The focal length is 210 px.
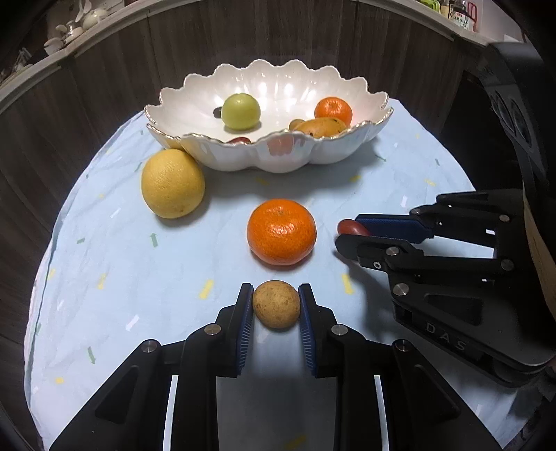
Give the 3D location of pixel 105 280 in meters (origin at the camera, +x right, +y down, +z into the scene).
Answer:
(-0.142, 0.037, 0.133)

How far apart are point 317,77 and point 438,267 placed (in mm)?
330

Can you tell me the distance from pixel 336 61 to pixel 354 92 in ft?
1.268

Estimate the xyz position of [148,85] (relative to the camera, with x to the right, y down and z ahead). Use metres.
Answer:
(-0.417, -0.492, 0.474)

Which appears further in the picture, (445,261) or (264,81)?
(264,81)

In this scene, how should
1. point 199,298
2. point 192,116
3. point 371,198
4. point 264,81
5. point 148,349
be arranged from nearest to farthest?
point 148,349 → point 199,298 → point 371,198 → point 192,116 → point 264,81

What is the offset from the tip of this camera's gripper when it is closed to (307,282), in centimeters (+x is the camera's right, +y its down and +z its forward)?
(2.1, -0.4, 0.9)

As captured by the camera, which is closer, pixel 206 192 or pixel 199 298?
pixel 199 298

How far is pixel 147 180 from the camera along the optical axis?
0.136 m

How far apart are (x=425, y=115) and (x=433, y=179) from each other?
623 mm

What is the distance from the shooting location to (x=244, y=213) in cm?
17.4

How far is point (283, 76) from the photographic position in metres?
0.279

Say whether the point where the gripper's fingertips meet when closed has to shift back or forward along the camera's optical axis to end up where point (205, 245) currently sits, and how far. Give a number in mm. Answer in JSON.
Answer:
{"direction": "forward", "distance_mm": 25}

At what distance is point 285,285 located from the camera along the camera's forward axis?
0.112 m

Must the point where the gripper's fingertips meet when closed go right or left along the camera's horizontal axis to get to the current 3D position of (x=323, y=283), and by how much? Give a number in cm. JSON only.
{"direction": "right", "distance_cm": 3.2}

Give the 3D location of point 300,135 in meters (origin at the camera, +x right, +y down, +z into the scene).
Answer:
(0.016, -0.064, 0.125)

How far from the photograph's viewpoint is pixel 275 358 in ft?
0.364

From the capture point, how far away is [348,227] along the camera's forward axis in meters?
0.141

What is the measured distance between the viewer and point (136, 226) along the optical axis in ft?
0.540

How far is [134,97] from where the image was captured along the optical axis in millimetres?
495

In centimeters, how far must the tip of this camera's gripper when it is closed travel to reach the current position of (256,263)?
2.7

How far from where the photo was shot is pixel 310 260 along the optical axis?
149mm

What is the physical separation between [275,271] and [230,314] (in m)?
0.057

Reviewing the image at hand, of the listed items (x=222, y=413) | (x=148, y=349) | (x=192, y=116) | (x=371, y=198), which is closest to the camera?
(x=148, y=349)

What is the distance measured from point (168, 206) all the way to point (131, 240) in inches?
2.10

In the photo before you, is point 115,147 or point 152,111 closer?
point 152,111

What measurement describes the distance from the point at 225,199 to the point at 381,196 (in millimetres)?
145
